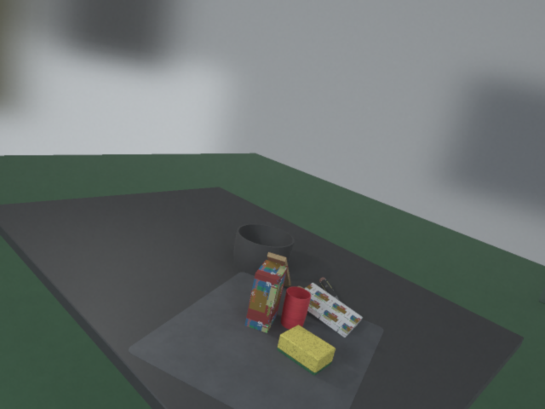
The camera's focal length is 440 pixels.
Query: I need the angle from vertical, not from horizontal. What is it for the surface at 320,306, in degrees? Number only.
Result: 78
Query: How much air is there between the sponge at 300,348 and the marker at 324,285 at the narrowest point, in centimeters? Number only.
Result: 20.8
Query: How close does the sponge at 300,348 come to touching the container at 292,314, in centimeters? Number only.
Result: 3.4
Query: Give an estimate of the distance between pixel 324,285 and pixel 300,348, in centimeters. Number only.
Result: 34.9
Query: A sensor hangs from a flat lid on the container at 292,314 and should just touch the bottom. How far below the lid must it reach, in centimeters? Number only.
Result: 7.6
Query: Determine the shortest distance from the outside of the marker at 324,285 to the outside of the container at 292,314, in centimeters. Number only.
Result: 13.9
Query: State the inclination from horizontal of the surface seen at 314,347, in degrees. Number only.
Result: 0
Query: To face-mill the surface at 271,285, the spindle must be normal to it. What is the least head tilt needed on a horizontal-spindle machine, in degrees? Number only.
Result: 0
